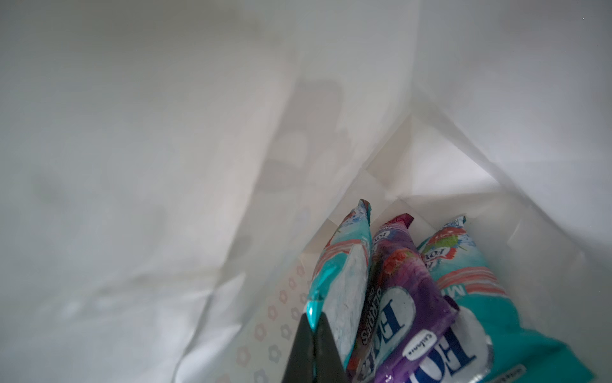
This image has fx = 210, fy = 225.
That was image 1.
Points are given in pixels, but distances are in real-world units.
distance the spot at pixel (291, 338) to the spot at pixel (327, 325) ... 16.8 cm
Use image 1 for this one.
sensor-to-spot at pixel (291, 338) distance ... 22.4 cm
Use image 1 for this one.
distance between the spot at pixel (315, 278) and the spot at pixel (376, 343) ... 8.3 cm
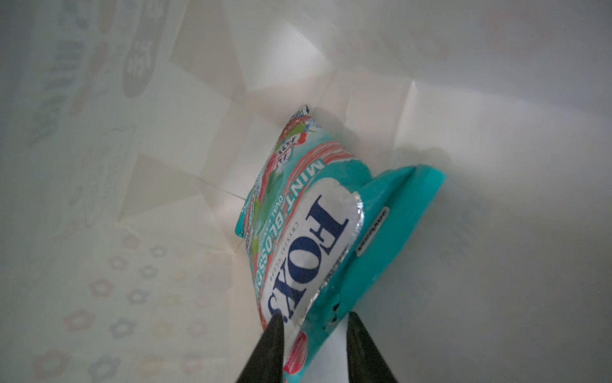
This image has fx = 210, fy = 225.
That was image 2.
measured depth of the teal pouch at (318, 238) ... 9.7 cm
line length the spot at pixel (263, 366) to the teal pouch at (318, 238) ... 4.7 cm
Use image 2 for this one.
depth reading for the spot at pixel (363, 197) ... 8.7 cm
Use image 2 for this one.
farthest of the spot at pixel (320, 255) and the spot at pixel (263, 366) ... the spot at pixel (320, 255)
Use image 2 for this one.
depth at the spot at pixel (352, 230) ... 8.7 cm
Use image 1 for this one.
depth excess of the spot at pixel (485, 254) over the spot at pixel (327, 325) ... 10.4 cm
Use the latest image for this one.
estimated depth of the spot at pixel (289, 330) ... 10.1 cm
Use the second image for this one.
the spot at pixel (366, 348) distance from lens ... 7.2 cm
